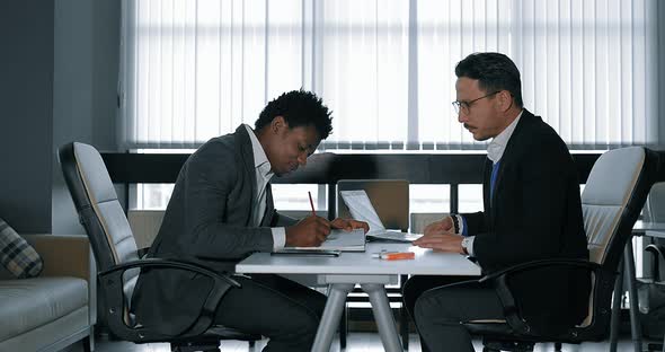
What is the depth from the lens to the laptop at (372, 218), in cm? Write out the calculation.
Edge pixels: (342, 190), (408, 242)
Physical span across the line of sight: about 33.0 cm
Span in pixels = sqrt((408 - 342)^2 + (242 - 190)^2) = 84 px
Focal length: about 770 px
Distance from the camera = focal length * physical span / span in pixels = 770 * 33.0 / 84 = 302.5 cm
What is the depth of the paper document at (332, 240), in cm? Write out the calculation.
Edge pixels: (284, 247), (365, 246)
Physical span across the line of sight: about 25.6 cm
Span in pixels = sqrt((365 - 284)^2 + (247 - 246)^2) = 81 px
Distance from the camera = focal length * physical span / span in pixels = 770 * 25.6 / 81 = 243.4 cm
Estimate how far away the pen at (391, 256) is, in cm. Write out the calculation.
Edge pixels: (372, 256), (415, 256)
Physical span across the line of sight: about 11.4 cm
Span in pixels = 415 - 372 = 43 px
Distance from the camera = focal length * physical span / span in pixels = 770 * 11.4 / 43 = 204.1 cm
